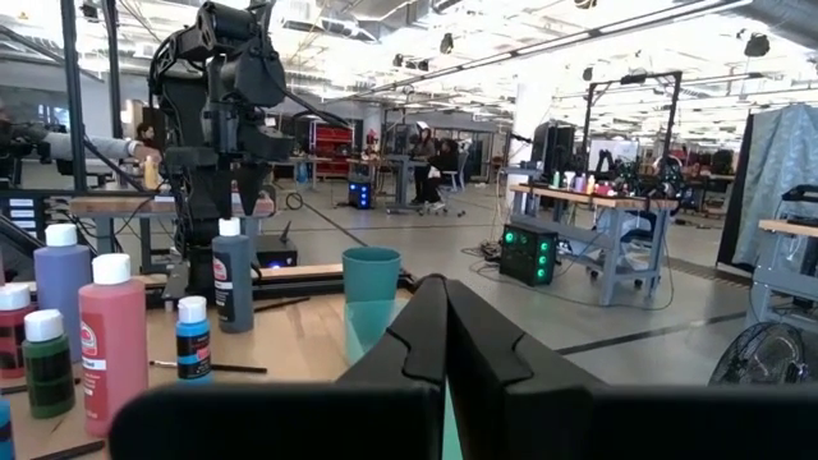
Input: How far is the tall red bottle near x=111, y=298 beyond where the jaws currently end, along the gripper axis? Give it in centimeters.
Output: 21.5 cm
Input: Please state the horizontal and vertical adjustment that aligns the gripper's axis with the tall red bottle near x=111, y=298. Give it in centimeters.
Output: Left by 26.6 cm / down by 12.7 cm
